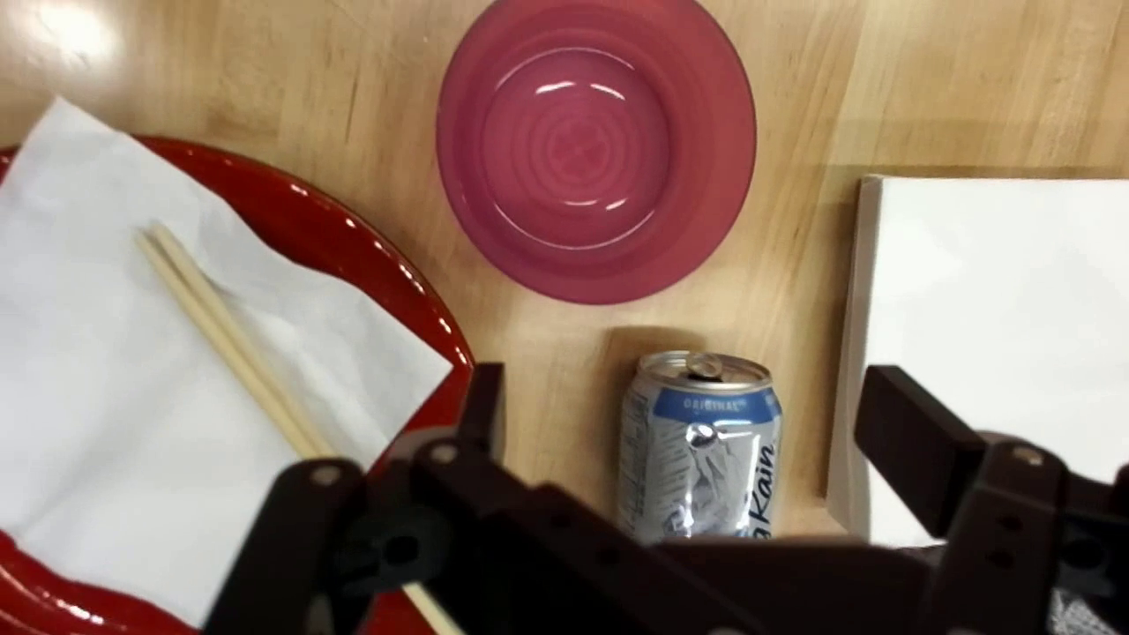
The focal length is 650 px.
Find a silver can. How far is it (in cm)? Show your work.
Position in the image: (703, 417)
Endpoints: (620, 446), (778, 450)
Apparent size = √((778 - 620)² + (450 - 446)²) = 158 px
Physical size ≈ 6.1 cm
Depth = focal length · physical size / apparent size = 650 · 6.1 / 158 = 25.1 cm
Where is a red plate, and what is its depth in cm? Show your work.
Position in the image: (597, 133)
Endpoints: (437, 151), (754, 151)
Apparent size = 754 - 437 = 317 px
Physical size ≈ 13.4 cm
Depth = focal length · physical size / apparent size = 650 · 13.4 / 317 = 27.5 cm
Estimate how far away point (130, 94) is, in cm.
24.3
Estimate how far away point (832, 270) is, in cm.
30.7
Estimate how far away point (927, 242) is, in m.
0.28
